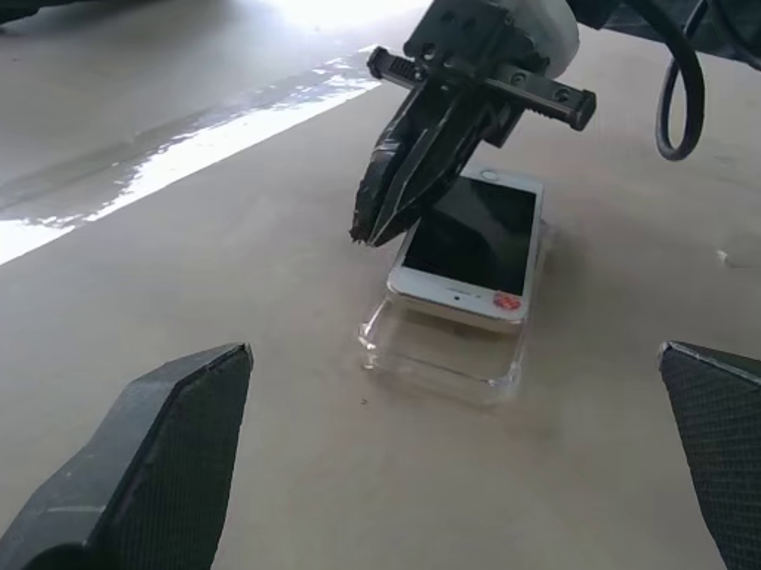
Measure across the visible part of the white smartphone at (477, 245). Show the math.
True span ≈ 5.3 cm
Edges: (411, 229), (535, 260)
Span in the image = √((535 − 411)² + (260 − 229)²) = 128 px
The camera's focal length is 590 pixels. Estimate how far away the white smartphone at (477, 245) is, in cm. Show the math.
Distance from the camera = focal length × true span / span in the image = 590 × 5.3 / 128 = 24.4 cm
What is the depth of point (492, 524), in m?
0.164
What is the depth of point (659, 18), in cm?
23.5
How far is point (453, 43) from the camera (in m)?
0.216
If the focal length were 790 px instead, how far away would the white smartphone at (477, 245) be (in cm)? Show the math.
Distance from the camera = focal length × true span / span in the image = 790 × 5.3 / 128 = 32.7 cm
